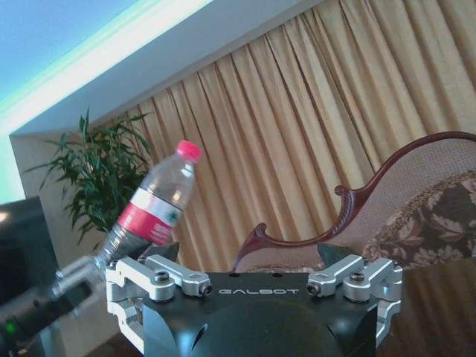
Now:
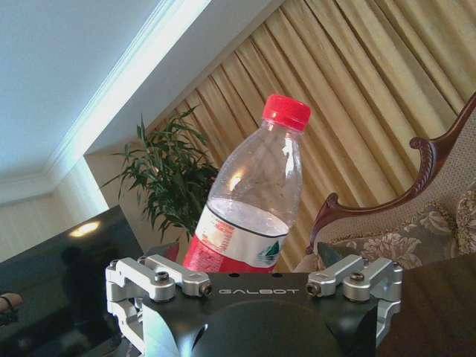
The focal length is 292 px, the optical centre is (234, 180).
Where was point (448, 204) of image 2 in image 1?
[357, 248]
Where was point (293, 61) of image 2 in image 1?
[249, 95]
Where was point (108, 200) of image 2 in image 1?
[27, 189]
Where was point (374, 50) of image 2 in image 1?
[319, 103]
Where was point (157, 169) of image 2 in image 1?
[92, 167]
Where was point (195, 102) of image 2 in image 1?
[148, 109]
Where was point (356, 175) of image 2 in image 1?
[286, 210]
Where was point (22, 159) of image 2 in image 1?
out of view
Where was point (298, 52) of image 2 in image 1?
[255, 88]
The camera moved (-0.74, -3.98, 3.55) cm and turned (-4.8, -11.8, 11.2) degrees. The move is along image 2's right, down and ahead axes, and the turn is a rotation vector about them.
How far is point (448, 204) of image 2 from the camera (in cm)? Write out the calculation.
Match in image 1: (357, 248)
Lens distortion: small
Without the rotation = (357, 248) rotated by (4.8, 11.8, -11.2) degrees = (443, 195)
Disparity in y = 195 - 204 = -9 px, too small to triangulate
Depth ≈ 142.5 cm
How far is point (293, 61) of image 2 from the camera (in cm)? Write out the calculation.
Match in image 1: (249, 95)
Lens distortion: small
Without the rotation = (249, 95) rotated by (4.8, 11.8, -11.2) degrees = (291, 58)
Disparity in y = 58 - 61 = -3 px, too small to triangulate
Depth ≈ 233.8 cm
